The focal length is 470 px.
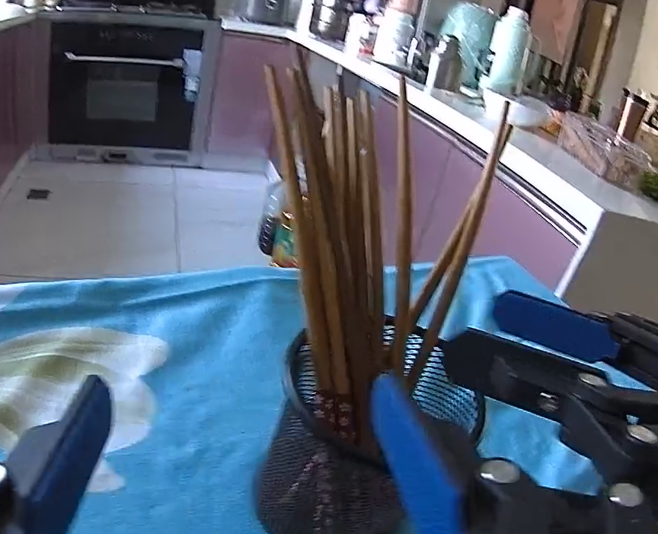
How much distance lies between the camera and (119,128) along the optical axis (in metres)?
2.082

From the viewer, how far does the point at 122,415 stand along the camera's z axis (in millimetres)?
238

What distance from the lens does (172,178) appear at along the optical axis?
7.142ft

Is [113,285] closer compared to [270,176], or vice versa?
[113,285]

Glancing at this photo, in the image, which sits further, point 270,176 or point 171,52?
point 270,176

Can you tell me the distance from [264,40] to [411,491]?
89.60 inches

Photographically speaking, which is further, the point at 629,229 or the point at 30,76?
the point at 30,76

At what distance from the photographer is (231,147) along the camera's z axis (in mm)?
2316

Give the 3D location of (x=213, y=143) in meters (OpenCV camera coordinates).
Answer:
(-0.573, -0.631, 2.274)

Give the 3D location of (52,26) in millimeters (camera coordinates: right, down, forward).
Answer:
(-1220, -1128, 1674)

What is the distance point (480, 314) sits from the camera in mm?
427

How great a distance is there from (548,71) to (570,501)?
3973 millimetres

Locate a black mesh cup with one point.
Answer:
(329, 499)

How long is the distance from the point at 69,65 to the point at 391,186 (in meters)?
1.642

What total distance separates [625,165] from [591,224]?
0.300 m

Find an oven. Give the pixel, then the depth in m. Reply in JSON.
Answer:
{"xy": [123, 88], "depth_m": 1.972}

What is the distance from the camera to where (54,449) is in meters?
0.075

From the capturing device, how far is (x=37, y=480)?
0.217ft

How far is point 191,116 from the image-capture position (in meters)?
2.156
